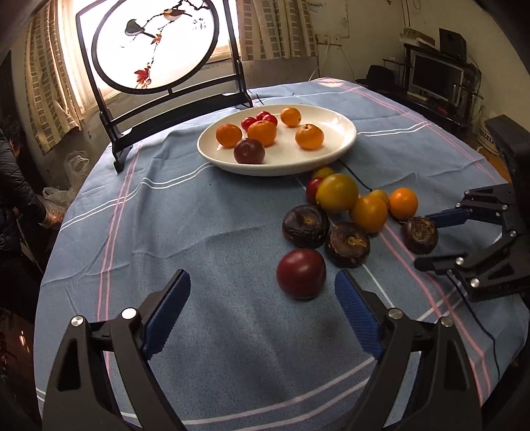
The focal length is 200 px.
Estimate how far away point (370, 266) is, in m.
0.16
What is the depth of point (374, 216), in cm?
16.6
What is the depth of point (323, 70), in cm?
100.2
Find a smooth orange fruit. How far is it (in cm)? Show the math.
Position in the image: (262, 130)
Endpoints: (250, 124), (275, 138)
Size in the image = √((275 − 250)² + (138 − 124)²) = 29 px
Real size ≈ 4.4 cm
Depth = focal length × real size / size in the image = 200 × 4.4 / 29 = 30.3 cm
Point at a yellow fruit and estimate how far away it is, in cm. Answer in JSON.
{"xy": [337, 195], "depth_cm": 17.1}
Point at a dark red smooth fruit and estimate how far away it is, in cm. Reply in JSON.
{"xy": [300, 273], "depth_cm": 13.6}
